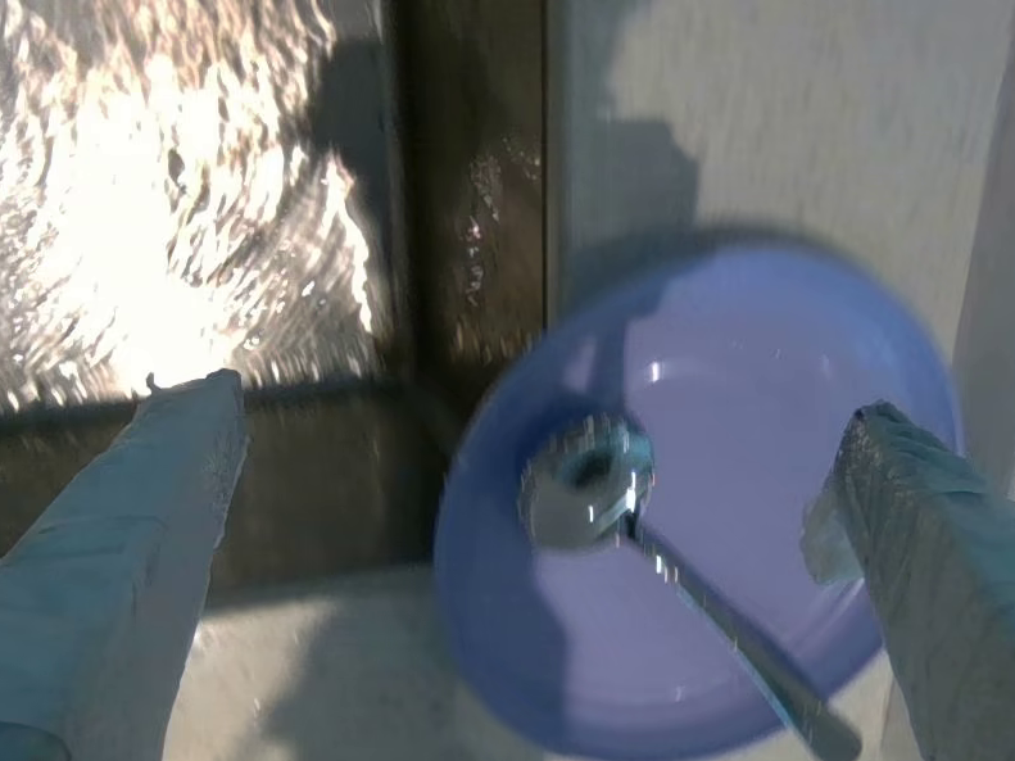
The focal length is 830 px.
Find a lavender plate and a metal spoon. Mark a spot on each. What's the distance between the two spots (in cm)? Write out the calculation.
Lavender plate: at (752, 342), depth ~ 30.0 cm
Metal spoon: at (588, 479), depth ~ 29.2 cm
Difference in the image plane ~ 7.9 cm
Depth difference = 30.0 - 29.2 = 0.8 cm
Total distance = sqrt(difference in the image plane**2 + depth difference**2) = sqrt(7.9**2 + 0.8**2) = 7.9 cm
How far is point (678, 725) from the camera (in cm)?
33.7
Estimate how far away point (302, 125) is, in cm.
45.1
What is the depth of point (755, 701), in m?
0.335
